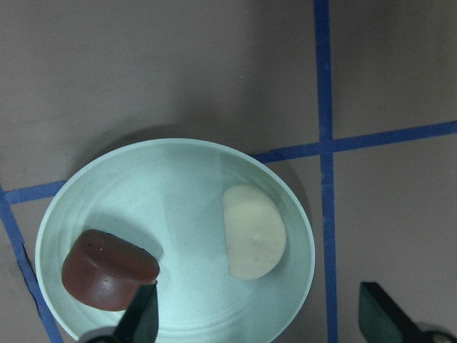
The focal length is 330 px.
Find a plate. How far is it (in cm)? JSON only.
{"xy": [151, 193], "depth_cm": 24.3}
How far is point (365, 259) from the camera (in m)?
0.284
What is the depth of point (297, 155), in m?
0.247
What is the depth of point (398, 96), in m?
0.238
